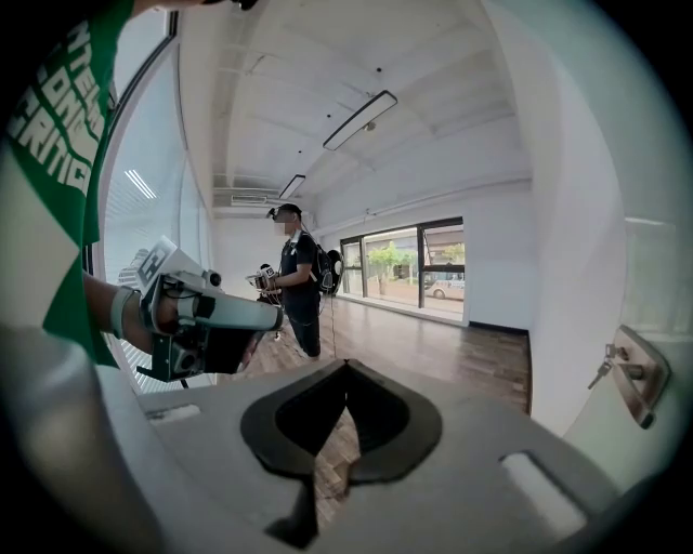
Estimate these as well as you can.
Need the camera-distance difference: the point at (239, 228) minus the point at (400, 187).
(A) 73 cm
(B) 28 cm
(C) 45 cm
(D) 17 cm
(A)
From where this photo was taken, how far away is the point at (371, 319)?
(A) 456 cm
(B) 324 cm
(B)
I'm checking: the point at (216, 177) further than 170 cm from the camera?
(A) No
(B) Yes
(B)
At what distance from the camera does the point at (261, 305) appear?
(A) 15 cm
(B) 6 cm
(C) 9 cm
(A)
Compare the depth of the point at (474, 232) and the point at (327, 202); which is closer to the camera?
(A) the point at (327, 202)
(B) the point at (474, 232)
(B)
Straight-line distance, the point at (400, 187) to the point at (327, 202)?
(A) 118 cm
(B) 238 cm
(B)
